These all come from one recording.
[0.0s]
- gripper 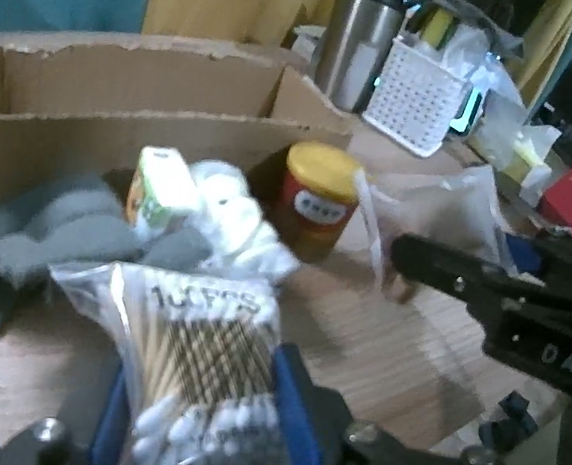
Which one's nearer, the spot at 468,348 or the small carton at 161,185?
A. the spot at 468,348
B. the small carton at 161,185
B
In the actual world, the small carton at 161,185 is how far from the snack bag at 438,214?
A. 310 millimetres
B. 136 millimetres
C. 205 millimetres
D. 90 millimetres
B
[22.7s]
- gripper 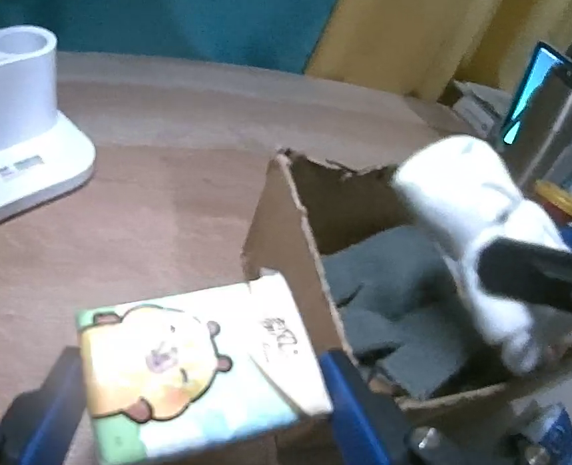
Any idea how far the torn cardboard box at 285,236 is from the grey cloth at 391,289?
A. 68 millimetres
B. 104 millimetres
A
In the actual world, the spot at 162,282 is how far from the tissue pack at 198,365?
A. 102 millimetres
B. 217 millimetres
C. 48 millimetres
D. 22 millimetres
A
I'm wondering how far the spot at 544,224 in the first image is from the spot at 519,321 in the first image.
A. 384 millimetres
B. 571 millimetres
A
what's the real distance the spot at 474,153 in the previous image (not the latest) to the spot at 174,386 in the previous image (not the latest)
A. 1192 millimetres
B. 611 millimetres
B
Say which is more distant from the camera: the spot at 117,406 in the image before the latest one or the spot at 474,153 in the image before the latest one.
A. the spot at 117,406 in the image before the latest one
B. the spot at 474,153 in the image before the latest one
B
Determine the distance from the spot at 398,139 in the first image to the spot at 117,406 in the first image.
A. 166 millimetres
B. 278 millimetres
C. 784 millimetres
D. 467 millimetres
D
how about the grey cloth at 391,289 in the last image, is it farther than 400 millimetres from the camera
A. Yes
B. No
B
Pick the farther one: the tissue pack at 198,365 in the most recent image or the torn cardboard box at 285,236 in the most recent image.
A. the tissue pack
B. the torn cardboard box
B
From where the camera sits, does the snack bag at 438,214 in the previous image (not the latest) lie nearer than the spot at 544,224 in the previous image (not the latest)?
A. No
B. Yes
B
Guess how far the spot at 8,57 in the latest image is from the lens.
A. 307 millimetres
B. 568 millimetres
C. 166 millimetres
C
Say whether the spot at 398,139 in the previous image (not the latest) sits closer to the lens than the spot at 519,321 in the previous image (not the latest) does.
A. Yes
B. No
B
